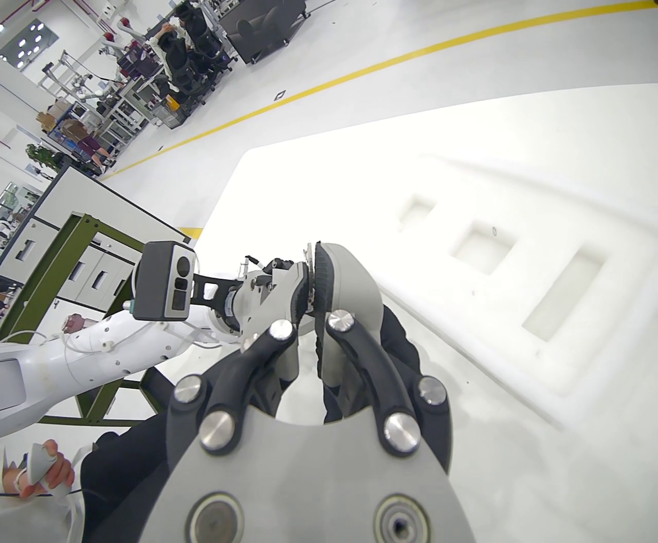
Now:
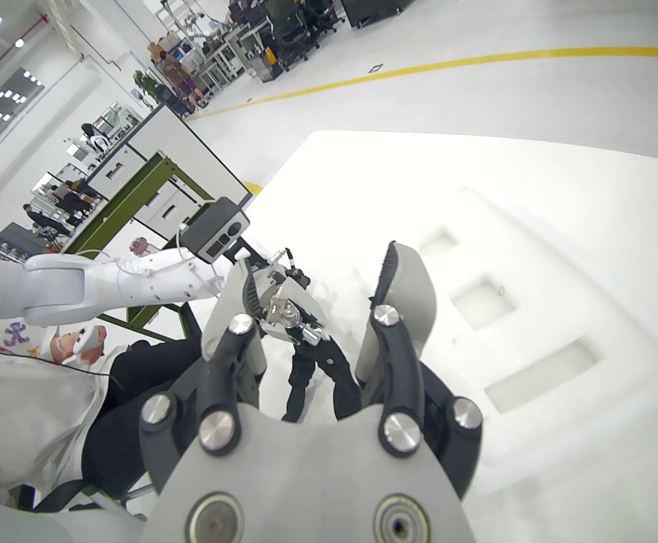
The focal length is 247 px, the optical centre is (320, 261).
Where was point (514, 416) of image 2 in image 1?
[560, 339]
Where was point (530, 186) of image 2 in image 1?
[474, 141]
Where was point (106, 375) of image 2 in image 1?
[78, 491]
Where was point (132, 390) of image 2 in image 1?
[116, 496]
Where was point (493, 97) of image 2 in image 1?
[394, 97]
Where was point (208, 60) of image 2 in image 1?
[106, 119]
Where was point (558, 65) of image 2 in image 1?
[440, 58]
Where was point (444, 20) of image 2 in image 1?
[332, 41]
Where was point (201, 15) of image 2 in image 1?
[89, 76]
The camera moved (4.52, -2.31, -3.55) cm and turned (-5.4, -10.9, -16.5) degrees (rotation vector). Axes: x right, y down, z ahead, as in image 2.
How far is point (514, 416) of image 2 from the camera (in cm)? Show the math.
Match in image 1: (560, 339)
Lens distortion: too large to triangulate
Estimated depth ≈ 19.5 cm
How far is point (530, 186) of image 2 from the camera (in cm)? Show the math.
Match in image 1: (474, 141)
Lens distortion: too large to triangulate
Estimated depth ≈ 30.9 cm
